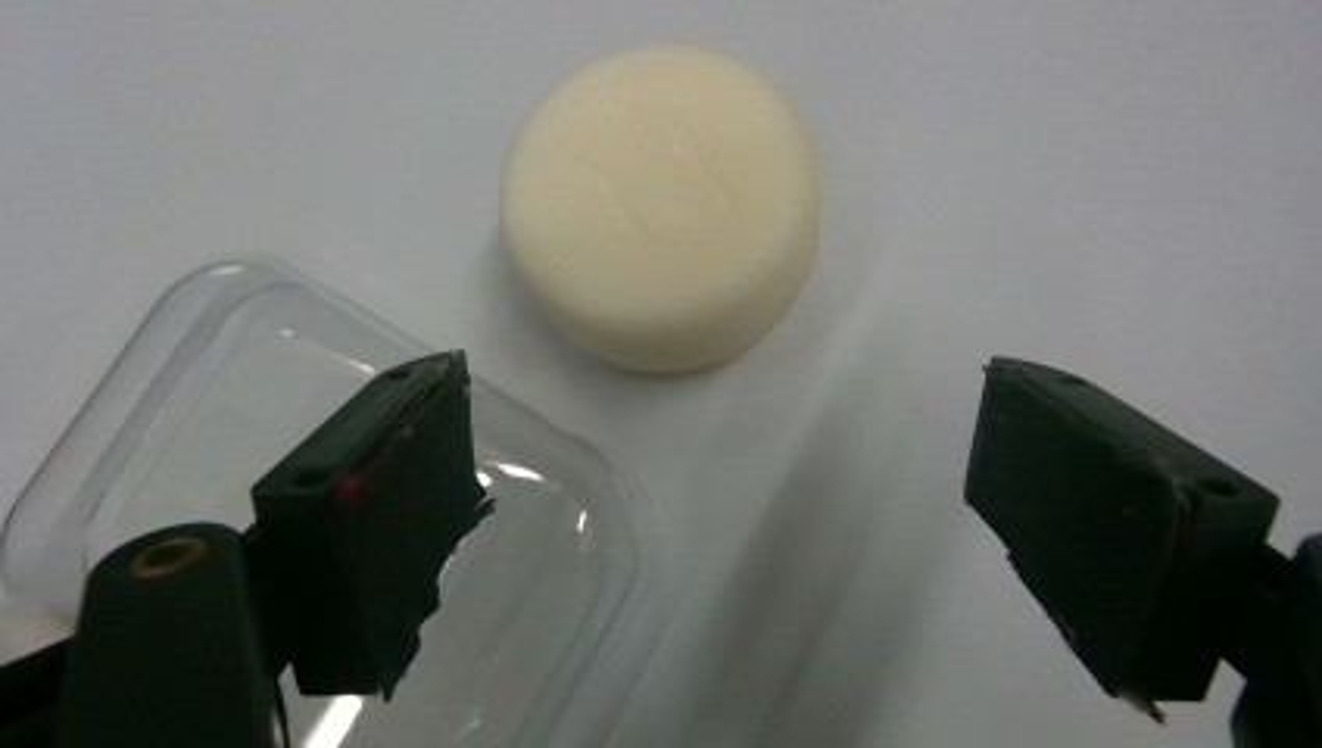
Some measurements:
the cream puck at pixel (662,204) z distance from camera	0.130 m
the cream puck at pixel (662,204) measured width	0.063 m
